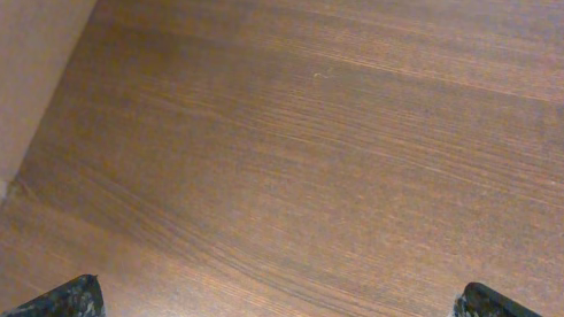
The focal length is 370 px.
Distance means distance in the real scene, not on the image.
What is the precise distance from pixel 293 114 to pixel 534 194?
0.264 m

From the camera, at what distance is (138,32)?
546 mm

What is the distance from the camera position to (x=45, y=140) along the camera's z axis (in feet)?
1.743

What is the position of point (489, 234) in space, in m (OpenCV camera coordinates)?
(0.202, 0.074, 0.354)

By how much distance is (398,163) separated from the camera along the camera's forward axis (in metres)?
0.397

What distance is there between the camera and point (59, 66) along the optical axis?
553mm

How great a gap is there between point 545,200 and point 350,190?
0.186 metres

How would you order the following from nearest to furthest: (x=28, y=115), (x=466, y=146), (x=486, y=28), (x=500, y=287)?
(x=500, y=287) < (x=466, y=146) < (x=486, y=28) < (x=28, y=115)

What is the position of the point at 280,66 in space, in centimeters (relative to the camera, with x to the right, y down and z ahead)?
(-0.1, -11.5, 46.8)

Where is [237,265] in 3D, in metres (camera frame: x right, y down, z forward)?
(-0.049, 0.118, 0.409)

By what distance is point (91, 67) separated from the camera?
1.802 ft

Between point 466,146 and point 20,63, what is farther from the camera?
point 20,63

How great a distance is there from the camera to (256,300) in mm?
393

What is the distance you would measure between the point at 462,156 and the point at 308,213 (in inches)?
6.73

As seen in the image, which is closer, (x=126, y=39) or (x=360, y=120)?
(x=360, y=120)

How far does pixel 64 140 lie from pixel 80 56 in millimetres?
132

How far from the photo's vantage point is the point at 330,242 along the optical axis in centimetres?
39.1

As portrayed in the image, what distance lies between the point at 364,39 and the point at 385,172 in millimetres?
167

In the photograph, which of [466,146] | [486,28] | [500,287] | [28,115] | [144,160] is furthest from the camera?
[28,115]

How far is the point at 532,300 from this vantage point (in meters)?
0.330

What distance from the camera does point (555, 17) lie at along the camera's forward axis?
0.398m

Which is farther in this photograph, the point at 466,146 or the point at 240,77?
the point at 240,77

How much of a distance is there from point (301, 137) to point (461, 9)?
9.29 inches
